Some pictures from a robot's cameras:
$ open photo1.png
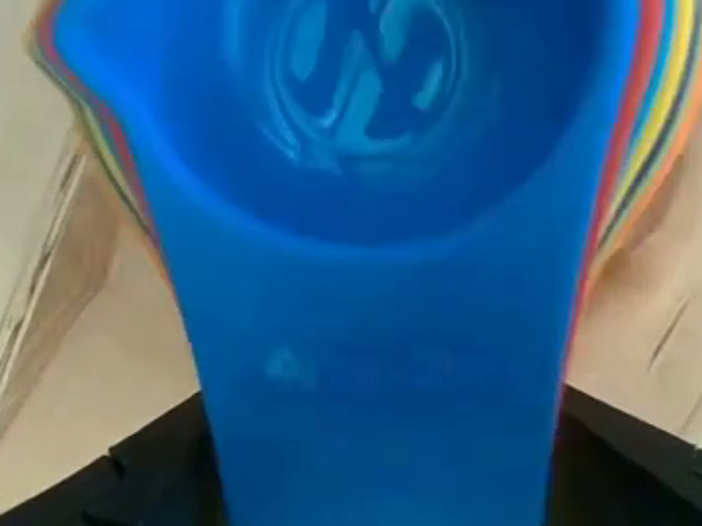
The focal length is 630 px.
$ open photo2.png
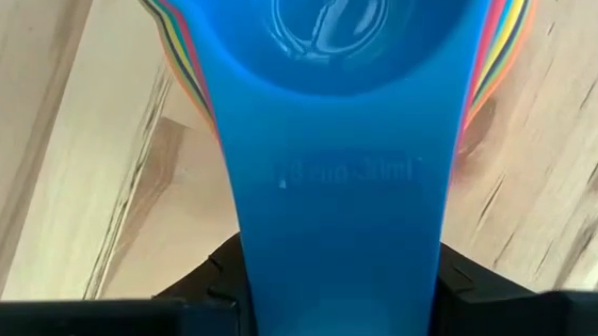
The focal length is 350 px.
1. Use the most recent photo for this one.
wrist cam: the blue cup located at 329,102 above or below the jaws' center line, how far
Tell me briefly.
I'd say 4.6 centimeters up.
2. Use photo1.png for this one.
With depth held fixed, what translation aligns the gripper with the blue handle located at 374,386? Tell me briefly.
Translate 0.5 centimeters to the left and 2.0 centimeters up.
